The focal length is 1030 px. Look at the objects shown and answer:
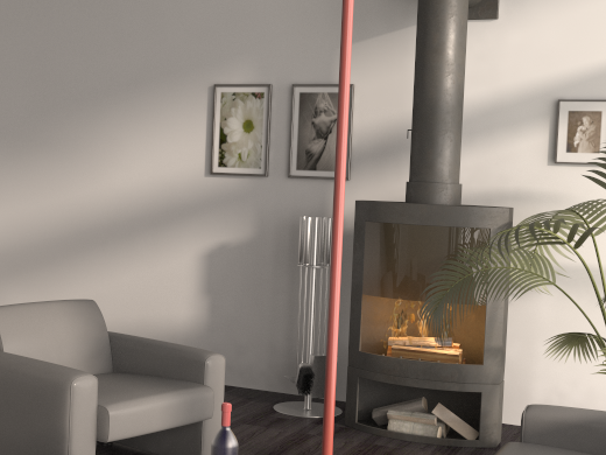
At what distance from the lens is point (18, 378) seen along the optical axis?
13.5 feet

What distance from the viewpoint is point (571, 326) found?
5.87 metres

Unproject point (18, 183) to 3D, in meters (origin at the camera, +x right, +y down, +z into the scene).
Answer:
(-2.02, -0.31, 7.17)

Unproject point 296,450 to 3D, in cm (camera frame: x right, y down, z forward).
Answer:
(-3, 110, 513)

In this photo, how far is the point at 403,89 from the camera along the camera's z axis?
6.17 meters

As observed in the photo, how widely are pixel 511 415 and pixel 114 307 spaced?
266cm

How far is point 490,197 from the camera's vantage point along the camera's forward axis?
6.01 meters

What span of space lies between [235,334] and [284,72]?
1.68 meters

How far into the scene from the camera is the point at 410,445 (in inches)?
212

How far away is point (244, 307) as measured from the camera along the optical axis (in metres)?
6.57

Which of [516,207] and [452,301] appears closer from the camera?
[452,301]

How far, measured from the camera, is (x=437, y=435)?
5441 mm

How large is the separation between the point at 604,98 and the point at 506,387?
1.70 meters

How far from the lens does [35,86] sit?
709cm

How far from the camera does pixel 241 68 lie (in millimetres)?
6532

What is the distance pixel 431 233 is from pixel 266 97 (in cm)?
163

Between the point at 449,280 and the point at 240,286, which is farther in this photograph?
the point at 240,286

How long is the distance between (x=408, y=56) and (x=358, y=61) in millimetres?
307

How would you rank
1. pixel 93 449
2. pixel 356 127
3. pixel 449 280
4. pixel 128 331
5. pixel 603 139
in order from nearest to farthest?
pixel 93 449 < pixel 449 280 < pixel 603 139 < pixel 356 127 < pixel 128 331

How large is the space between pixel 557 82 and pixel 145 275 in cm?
287

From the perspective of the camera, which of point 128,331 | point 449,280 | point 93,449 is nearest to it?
point 93,449

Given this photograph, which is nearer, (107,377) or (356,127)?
(107,377)

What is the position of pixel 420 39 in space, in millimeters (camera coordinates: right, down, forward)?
(610, -988, 5492)
